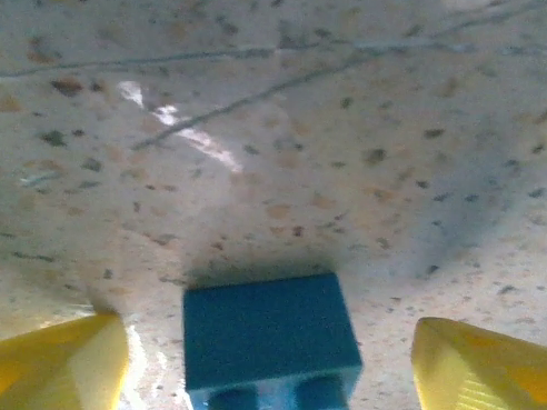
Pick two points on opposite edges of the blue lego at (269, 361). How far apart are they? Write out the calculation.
Actual size ≈ 3.1 cm
Edges: (185, 364), (360, 358)
Apparent size = sqrt((360 - 185)^2 + (364 - 358)^2) = 175 px
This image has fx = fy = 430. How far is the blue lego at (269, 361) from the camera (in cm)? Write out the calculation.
Distance = focal length * actual size / apparent size = 430 * 3.1 / 175 = 7.6 cm
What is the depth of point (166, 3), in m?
0.045
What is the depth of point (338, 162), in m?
0.065
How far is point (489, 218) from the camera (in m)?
0.082
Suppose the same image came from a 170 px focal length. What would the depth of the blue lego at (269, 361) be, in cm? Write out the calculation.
Distance = focal length * actual size / apparent size = 170 * 3.1 / 175 = 3.0 cm
